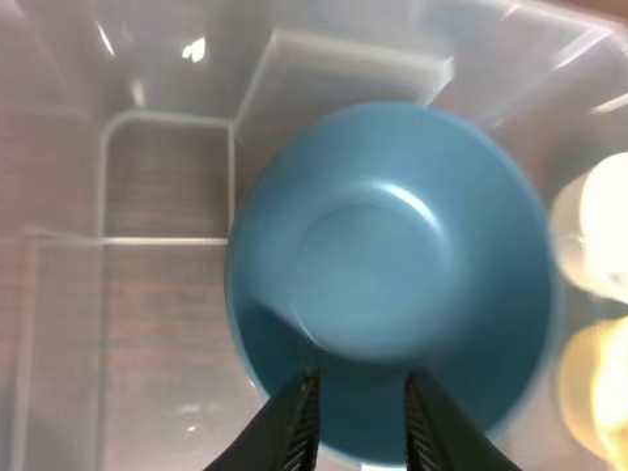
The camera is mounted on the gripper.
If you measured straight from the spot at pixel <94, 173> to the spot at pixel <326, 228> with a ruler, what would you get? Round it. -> 0.13 m
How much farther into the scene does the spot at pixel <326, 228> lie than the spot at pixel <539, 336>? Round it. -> 0.04 m
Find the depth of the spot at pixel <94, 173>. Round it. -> 0.24 m
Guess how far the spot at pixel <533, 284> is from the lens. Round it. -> 0.21 m
